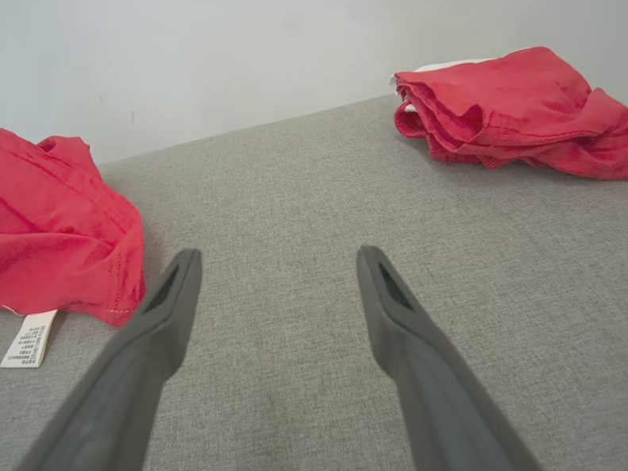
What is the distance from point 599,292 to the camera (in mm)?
193

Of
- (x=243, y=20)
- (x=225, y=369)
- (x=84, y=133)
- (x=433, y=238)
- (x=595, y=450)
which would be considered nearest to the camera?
(x=595, y=450)

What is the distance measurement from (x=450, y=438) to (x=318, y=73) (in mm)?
586

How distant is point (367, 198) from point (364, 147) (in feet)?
0.264

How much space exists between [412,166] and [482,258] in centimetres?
10.2

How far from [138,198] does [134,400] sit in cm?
28.4

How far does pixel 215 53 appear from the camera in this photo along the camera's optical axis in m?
0.543

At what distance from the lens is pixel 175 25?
51.3cm

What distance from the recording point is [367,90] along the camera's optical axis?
608 mm

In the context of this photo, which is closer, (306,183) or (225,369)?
(225,369)

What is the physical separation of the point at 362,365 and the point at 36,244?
203mm

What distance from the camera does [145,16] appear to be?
0.500 meters

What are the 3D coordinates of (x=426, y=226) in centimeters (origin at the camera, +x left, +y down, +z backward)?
(-6.8, -0.5, -24.1)

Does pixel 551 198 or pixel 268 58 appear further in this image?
pixel 268 58

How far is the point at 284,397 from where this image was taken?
17.4cm

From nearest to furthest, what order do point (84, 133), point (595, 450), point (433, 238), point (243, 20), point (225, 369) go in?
1. point (595, 450)
2. point (225, 369)
3. point (433, 238)
4. point (243, 20)
5. point (84, 133)

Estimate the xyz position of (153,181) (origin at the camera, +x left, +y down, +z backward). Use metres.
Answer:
(0.145, -0.049, -0.344)

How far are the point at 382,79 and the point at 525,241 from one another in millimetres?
451

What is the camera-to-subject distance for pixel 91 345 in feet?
0.672

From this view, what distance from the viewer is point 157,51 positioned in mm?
529

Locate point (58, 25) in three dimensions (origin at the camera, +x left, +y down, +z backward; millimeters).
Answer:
(345, -284, -488)

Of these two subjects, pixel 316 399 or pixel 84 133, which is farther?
pixel 84 133

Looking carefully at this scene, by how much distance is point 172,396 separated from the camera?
18.0cm
